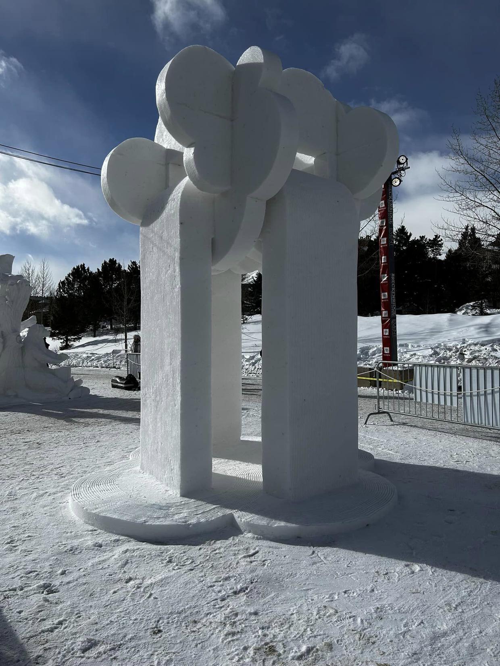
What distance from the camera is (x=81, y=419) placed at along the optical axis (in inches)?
389

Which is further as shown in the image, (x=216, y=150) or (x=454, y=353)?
(x=454, y=353)

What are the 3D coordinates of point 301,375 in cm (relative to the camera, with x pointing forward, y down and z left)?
(429, 38, -46)

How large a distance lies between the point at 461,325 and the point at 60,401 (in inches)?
698

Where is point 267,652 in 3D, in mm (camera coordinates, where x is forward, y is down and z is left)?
(2418, 1615, -88)

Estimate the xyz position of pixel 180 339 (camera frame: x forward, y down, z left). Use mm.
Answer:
(4305, 56, 624)

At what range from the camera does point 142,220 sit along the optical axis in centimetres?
512

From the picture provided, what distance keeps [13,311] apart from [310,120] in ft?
35.8

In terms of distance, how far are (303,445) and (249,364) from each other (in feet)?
52.5

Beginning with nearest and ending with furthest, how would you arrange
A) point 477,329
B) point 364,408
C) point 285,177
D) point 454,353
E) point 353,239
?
point 285,177, point 353,239, point 364,408, point 454,353, point 477,329

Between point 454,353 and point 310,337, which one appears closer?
point 310,337

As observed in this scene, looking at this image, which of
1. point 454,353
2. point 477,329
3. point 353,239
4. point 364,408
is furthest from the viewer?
point 477,329

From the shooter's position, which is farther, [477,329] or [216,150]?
[477,329]

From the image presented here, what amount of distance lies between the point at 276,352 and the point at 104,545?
2.07 meters

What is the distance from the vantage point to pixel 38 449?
7164mm

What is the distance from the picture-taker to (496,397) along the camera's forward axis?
25.2 feet

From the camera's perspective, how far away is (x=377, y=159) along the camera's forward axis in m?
4.73

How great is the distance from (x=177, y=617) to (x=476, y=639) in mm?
1611

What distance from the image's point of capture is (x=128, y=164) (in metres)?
4.89

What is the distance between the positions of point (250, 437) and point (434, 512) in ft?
9.49

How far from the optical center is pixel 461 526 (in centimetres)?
397

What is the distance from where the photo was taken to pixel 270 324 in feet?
14.2

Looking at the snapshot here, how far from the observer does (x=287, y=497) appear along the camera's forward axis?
13.9 ft
